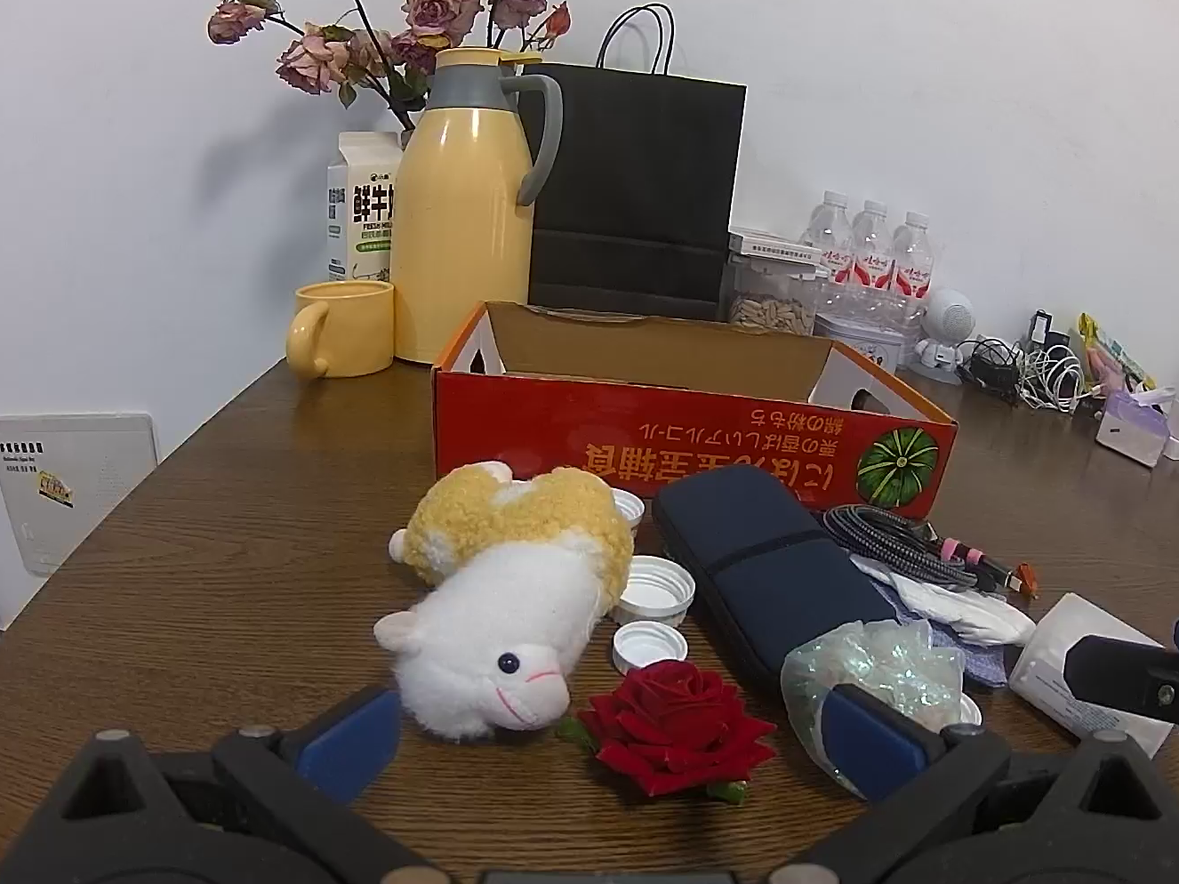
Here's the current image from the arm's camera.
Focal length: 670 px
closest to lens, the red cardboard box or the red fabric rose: the red fabric rose
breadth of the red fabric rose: 5 centimeters
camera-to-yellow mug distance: 53 centimeters
